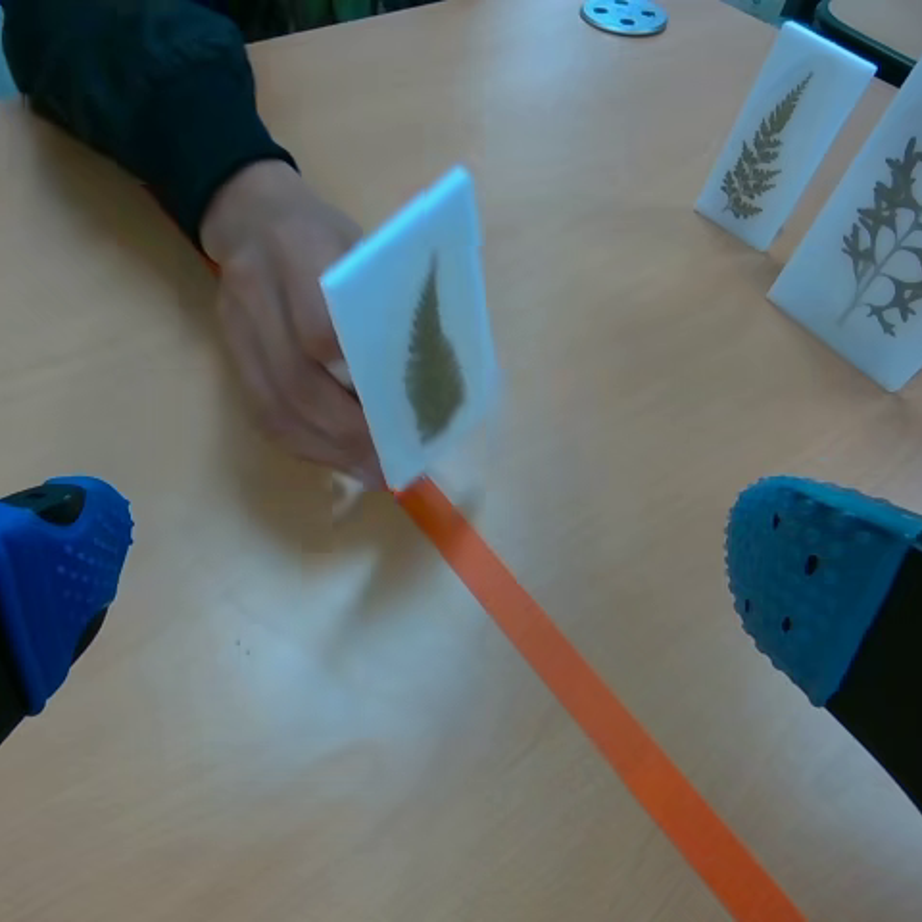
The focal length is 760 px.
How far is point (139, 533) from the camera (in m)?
0.32
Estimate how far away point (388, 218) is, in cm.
45.0
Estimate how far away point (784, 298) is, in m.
0.43
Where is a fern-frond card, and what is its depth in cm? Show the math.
Pixel: (805, 95)
Endpoints: (741, 117), (820, 159)
Apparent size = √((820 - 741)² + (159 - 117)²) = 89 px
Actual size ≈ 5.2 cm
Distance from the camera = focal length × actual size / apparent size = 760 × 5.2 / 89 = 44.4 cm
